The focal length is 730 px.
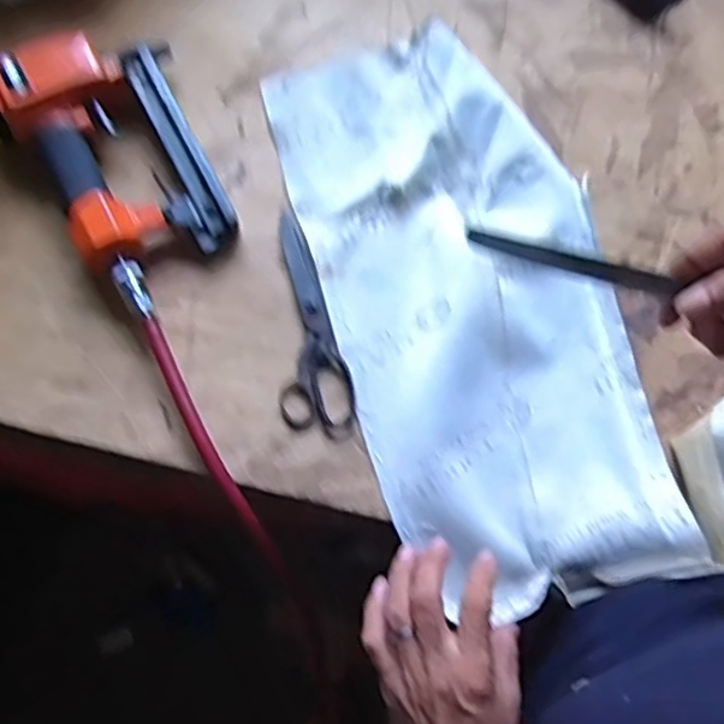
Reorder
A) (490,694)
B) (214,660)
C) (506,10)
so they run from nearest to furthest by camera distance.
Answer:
(490,694)
(506,10)
(214,660)

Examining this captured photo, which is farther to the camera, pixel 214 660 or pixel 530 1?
pixel 214 660

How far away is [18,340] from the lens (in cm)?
60.0

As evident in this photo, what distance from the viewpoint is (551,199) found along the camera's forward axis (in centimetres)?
61.8

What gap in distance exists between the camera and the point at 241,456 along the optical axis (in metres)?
0.58

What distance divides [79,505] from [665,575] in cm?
108.0

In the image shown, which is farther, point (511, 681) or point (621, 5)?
point (621, 5)

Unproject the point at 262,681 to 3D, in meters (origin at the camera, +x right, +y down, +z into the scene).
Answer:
(-0.180, 0.578, 1.309)

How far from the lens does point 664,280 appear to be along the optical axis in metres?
0.41

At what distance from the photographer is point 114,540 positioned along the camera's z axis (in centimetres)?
131.9

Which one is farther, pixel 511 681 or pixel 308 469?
pixel 308 469

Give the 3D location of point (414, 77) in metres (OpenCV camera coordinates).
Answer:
(0.047, -0.257, 0.659)

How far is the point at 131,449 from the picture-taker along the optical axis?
574mm

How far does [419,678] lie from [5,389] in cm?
39.3

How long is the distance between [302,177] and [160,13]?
0.22 meters

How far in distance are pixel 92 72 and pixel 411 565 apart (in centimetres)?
48.5

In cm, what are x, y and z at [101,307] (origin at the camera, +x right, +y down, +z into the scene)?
(-21.9, -4.6, 60.9)

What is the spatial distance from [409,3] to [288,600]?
1053 millimetres

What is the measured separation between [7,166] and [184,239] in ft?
0.58

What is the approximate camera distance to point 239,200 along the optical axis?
64.2 centimetres

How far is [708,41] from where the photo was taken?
0.68 meters

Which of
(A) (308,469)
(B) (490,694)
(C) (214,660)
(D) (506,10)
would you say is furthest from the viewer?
(C) (214,660)

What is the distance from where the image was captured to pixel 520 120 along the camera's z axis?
0.63 metres
